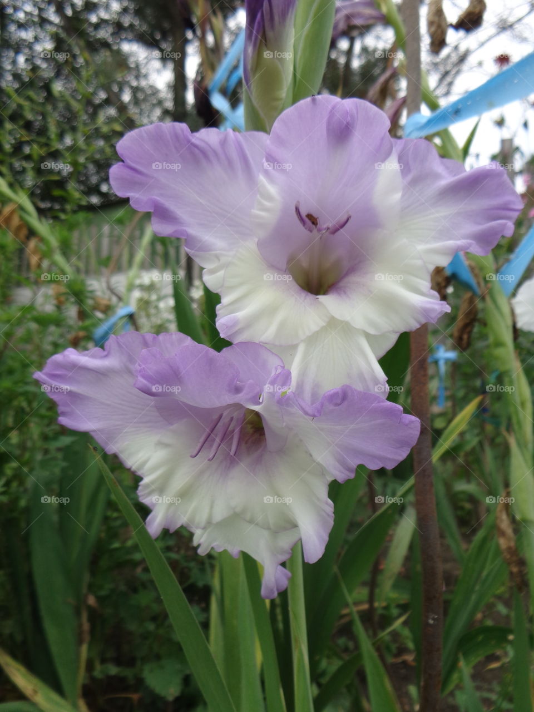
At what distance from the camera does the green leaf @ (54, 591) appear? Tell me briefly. From where the picture was taken, the green leaf @ (54, 591) is about 38.4 centimeters away.
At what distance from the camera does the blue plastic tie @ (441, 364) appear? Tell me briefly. From where the picture was taken, the blue plastic tie @ (441, 364) is about 57.5 centimeters away.
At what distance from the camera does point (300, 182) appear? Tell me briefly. From where the picture was taken, point (300, 182) is about 22.5 centimeters away.
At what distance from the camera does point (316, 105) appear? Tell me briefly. From where the picture was taken, point (316, 105) is about 21.5 centimeters away.
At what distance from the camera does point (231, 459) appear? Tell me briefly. From where the picture was taken, point (231, 459) is about 23.5 centimeters away.
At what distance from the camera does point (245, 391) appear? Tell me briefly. From where the picture was taken, point (245, 391) is about 21.3 centimeters away.
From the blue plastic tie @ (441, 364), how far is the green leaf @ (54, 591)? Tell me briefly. The distance separating the blue plastic tie @ (441, 364) and the green leaf @ (54, 591) is roughly 33.3 centimeters.
